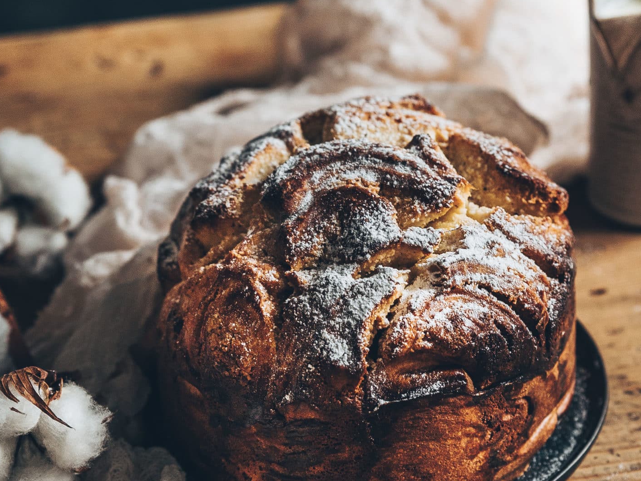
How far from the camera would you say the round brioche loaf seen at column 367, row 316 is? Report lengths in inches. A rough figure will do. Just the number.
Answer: 30
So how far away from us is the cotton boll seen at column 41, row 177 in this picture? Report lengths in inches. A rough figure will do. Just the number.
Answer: 37
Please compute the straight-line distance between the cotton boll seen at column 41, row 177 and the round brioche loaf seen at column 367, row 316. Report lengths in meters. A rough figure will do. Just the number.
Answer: 0.26
